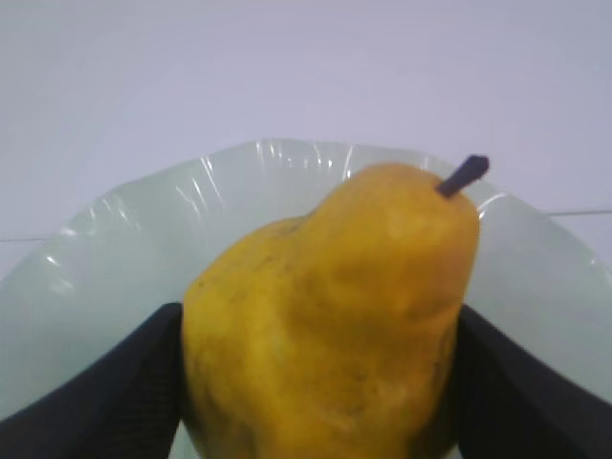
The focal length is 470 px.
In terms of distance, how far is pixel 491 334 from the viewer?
0.332 ft

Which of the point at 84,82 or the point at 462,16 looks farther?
the point at 462,16

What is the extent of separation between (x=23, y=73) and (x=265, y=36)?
0.666 feet

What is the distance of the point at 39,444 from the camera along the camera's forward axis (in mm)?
63

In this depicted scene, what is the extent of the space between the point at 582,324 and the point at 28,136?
337 millimetres

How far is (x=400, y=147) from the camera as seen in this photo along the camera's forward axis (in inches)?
11.99

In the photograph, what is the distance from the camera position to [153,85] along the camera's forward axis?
14.47 inches

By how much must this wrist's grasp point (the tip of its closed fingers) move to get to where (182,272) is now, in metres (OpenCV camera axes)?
(-0.054, -0.007, 0.076)

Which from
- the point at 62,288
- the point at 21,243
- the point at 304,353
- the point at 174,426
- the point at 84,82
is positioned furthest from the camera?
the point at 84,82

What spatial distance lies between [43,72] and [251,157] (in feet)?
0.91

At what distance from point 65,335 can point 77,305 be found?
0.01 m

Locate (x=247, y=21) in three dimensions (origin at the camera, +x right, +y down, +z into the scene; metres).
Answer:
(-0.057, -0.183, 0.449)

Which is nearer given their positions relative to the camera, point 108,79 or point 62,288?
point 62,288

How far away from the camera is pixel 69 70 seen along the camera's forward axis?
1.275ft

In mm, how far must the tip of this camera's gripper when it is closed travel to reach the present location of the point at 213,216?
96

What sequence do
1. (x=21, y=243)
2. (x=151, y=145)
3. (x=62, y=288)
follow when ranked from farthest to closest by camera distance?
(x=151, y=145) → (x=21, y=243) → (x=62, y=288)

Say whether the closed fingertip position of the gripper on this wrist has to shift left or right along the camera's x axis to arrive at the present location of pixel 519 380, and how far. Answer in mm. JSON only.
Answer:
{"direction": "right", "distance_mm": 35}

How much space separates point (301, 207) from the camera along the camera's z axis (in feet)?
0.68

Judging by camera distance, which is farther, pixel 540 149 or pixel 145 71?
pixel 145 71

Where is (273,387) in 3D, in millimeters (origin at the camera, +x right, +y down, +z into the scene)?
(-6, 31, 83)

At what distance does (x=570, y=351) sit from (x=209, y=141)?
0.24 meters

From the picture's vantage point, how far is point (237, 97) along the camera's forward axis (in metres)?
0.35

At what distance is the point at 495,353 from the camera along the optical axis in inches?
3.65

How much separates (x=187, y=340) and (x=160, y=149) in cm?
22.8

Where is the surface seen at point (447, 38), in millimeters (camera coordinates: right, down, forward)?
(121, -152, 411)

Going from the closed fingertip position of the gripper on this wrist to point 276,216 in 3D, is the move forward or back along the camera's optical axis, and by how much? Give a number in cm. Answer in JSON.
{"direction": "forward", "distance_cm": 8.6}

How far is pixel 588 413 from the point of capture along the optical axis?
73mm
